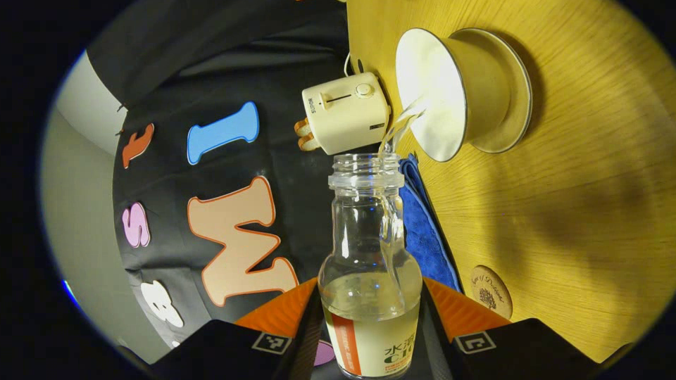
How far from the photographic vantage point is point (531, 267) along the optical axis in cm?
13.9

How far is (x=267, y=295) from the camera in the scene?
51.6cm

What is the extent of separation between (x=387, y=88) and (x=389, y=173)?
0.35m

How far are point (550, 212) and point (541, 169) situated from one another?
0.04 meters

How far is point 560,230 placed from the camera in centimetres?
10.0

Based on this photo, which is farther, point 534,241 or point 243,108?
point 243,108

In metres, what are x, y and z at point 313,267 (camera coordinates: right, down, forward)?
(-0.068, 0.220, 0.538)

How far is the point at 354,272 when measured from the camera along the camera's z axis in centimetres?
10.2

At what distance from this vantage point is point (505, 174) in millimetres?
154

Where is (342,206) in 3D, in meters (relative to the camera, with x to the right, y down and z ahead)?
(0.002, 0.009, 0.104)

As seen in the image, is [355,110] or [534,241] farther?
[355,110]

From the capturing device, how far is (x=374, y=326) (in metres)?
0.09

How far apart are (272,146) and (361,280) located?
0.56m

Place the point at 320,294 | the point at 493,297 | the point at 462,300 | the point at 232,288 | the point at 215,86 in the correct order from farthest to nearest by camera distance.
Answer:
the point at 215,86
the point at 232,288
the point at 493,297
the point at 320,294
the point at 462,300

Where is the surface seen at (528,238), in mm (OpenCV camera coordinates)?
(164, 50, 141)

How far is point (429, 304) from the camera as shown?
0.10 meters

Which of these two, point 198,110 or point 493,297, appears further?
point 198,110

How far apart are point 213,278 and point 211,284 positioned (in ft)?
0.09

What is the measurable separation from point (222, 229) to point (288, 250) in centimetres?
19.8

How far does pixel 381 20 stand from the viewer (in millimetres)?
269

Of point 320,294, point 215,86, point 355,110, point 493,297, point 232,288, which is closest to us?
point 320,294

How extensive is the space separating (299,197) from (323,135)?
221 millimetres

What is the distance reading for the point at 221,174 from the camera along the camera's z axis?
591 mm
